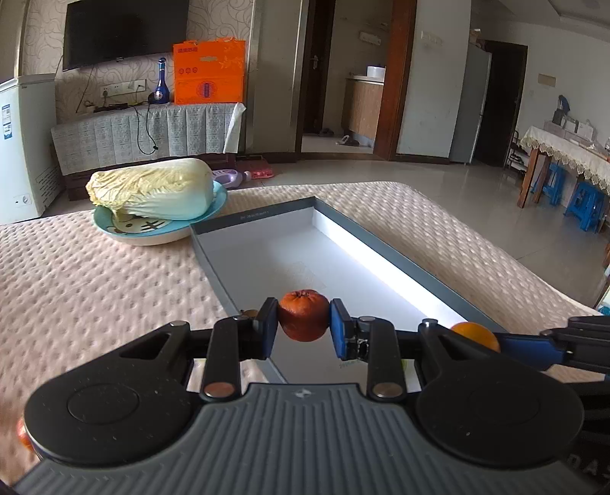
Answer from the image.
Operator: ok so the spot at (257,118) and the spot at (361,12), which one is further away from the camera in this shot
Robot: Seen from the camera, of the spot at (257,118) and the spot at (361,12) the further one is the spot at (361,12).
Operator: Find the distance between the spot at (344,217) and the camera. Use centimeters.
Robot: The camera sees the spot at (344,217) at a depth of 35 cm.
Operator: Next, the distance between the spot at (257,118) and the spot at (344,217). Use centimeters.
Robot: Measured in 3D, the distance from the spot at (257,118) to the spot at (344,217) is 187 cm.
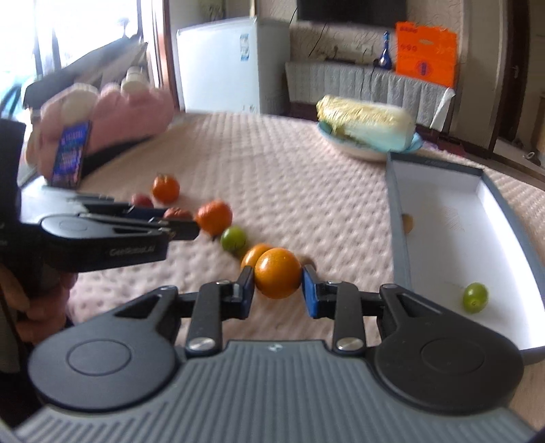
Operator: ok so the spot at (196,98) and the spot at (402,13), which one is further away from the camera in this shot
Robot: Seen from the camera, of the spot at (196,98) and the spot at (402,13) the further one is the spot at (196,98).
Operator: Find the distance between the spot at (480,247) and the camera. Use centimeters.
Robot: The camera sees the spot at (480,247) at a depth of 23 cm.
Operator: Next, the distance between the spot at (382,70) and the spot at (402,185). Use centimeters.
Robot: Measured in 3D, the distance from the spot at (382,70) to the spot at (402,185) is 159 cm.
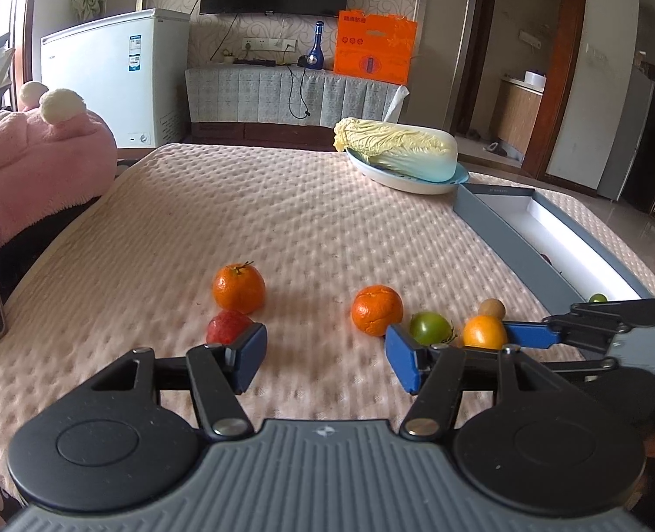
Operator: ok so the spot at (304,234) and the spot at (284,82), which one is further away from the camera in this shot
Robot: Seen from the camera, of the spot at (304,234) and the spot at (284,82) the further one is the spot at (284,82).
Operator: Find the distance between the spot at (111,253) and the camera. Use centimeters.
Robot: The camera sees the spot at (111,253) at a depth of 27 cm.
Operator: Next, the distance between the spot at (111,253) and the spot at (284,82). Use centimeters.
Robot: Measured in 3D, the distance from the spot at (111,253) to the spot at (284,82) is 159 cm.
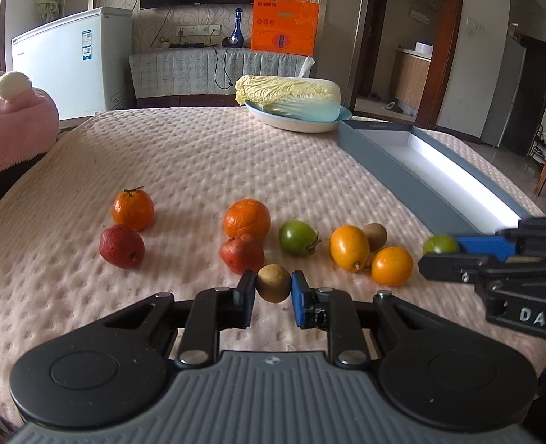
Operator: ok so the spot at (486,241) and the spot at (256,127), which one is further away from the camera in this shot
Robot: Seen from the camera, of the spot at (486,241) and the spot at (256,127) the further one is the spot at (256,127).
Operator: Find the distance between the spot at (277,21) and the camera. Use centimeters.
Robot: The camera sees the spot at (277,21) at a depth of 134 cm.
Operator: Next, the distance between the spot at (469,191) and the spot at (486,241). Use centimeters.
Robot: Measured in 3D, the distance from the spot at (469,191) to the spot at (486,241) is 28 cm.
